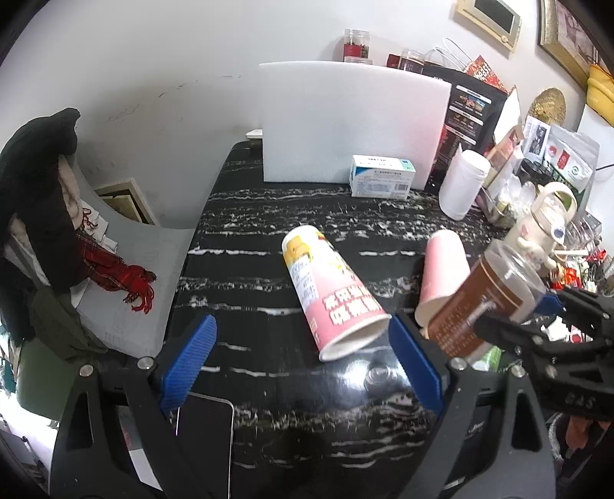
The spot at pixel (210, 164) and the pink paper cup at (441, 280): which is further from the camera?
The spot at pixel (210, 164)
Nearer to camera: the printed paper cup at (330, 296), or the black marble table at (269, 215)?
The printed paper cup
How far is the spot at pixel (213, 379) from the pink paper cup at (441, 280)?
Roughly 30.8 cm
